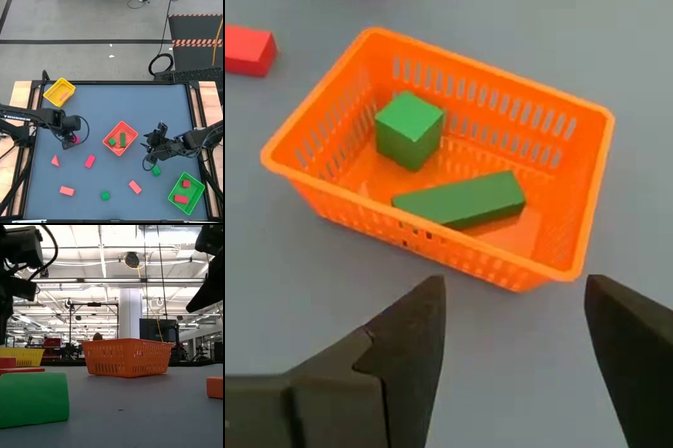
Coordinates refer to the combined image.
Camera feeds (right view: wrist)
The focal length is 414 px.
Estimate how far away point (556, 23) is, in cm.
35.7
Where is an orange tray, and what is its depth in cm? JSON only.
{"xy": [449, 168], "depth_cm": 25.6}
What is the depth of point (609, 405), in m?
0.195
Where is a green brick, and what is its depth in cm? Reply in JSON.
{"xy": [459, 201], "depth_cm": 22.5}
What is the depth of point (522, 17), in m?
0.353
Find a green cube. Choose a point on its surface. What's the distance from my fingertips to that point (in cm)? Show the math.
Where the fingertips would meet: pixel (515, 291), depth ≈ 10.9 cm
Green cube: pixel (409, 127), depth ≈ 23.0 cm
Forward = object depth - fingertip depth = 23.0 - 10.9 = 12.1 cm
Right of the fingertips ≈ -4.7 cm
Down from the fingertips ≈ -7.1 cm
Straight-line distance = √(forward² + right² + down²) = √(12.1² + (-4.7)² + (-7.1)²) = 14.8 cm
